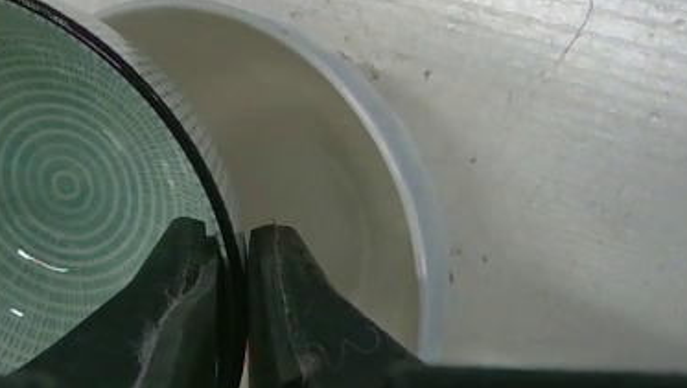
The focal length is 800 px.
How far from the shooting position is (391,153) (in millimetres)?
204

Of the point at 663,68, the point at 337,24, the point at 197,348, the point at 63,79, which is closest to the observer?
the point at 197,348

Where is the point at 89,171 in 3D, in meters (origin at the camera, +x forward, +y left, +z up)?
(0.163, 0.053, 0.005)

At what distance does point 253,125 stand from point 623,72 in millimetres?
97

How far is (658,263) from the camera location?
19.1 centimetres

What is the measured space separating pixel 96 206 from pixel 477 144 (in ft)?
0.313

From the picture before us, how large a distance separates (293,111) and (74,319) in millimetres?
84

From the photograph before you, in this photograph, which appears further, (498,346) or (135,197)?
(498,346)

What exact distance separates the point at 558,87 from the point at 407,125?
0.126 feet

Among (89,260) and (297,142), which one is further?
(297,142)

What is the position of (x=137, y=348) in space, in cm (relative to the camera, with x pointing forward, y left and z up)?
(8.6, 2.2, -1.7)

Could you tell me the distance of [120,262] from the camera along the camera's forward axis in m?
0.167

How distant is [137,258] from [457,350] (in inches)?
3.50

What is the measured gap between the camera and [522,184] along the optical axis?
7.95 inches

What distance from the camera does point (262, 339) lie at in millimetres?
100

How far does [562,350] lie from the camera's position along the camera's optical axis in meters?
0.201

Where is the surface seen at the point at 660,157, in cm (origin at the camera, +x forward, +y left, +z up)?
(19.0, -7.1, 0.9)

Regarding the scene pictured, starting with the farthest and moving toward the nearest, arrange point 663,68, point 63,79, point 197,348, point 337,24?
point 337,24 → point 663,68 → point 63,79 → point 197,348

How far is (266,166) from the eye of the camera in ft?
0.743

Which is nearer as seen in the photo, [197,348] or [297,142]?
[197,348]

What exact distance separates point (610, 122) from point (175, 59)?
0.122 metres

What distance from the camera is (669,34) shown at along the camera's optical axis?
18.6 cm

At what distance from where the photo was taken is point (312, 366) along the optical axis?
0.272ft
